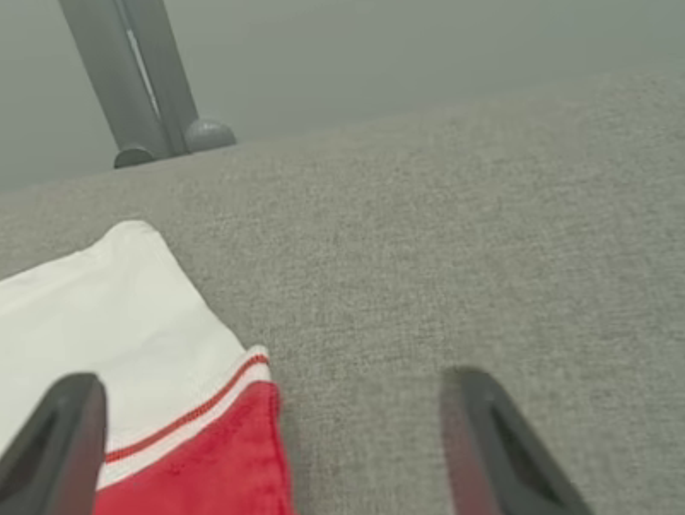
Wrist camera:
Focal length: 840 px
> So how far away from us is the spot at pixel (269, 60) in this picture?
26 inches
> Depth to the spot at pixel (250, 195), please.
13 inches
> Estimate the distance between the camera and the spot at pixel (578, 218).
10 inches
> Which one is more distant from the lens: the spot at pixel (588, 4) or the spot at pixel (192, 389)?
The spot at pixel (588, 4)
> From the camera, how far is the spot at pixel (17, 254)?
12 inches
